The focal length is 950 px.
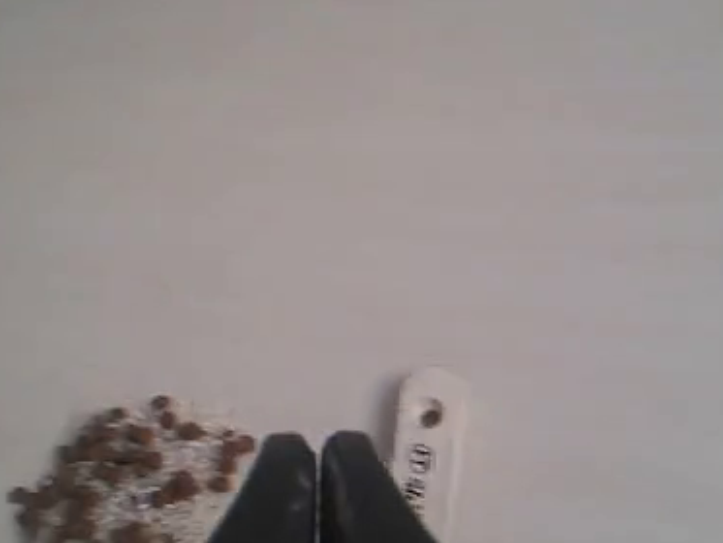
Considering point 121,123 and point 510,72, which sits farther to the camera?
point 121,123

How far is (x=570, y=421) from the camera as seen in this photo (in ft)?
1.223

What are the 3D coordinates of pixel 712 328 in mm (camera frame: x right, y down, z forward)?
(136, 22, 383)

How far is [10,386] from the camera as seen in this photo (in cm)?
45.8

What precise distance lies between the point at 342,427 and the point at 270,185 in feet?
0.528

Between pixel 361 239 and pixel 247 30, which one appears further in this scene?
pixel 247 30

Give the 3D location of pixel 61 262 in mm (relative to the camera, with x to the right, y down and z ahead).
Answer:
(-162, -5, 509)

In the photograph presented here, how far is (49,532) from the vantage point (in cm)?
39.0

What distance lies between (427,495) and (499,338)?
3.02 inches

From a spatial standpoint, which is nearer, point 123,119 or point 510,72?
point 510,72

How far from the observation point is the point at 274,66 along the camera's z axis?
576mm

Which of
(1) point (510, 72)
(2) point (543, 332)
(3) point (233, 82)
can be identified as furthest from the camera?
(3) point (233, 82)

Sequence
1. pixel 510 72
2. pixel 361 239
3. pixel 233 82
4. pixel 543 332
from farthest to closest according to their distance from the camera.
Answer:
pixel 233 82 > pixel 510 72 > pixel 361 239 > pixel 543 332

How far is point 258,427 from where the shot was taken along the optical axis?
1.332ft

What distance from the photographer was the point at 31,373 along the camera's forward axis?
1.512 feet

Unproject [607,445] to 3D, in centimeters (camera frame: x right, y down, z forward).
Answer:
(9.1, 6.4, 36.3)

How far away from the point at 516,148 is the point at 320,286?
121 millimetres

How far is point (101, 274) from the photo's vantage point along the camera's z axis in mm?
494

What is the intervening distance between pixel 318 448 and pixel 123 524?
0.087 meters

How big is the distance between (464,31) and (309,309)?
20.6cm

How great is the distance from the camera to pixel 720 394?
365 mm

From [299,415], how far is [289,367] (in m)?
0.026

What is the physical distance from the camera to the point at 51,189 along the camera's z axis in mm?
554
